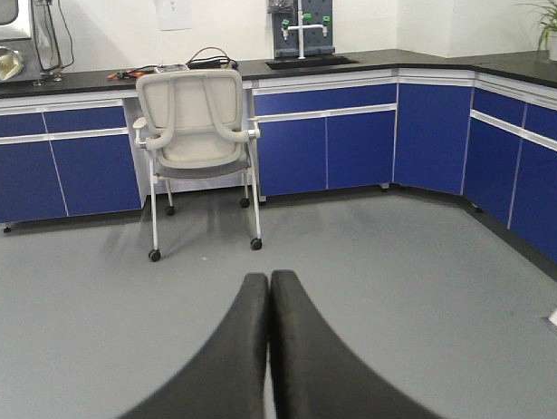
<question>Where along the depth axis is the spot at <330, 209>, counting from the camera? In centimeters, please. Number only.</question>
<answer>249.3</answer>
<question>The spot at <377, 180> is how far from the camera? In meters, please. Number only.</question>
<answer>2.577</answer>
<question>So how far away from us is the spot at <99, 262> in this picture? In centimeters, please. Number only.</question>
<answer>207.6</answer>
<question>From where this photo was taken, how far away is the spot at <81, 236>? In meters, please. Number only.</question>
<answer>2.340</answer>
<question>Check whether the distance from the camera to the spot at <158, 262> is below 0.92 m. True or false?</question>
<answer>False.</answer>
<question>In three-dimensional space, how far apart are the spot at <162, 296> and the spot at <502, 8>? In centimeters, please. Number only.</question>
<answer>218.2</answer>
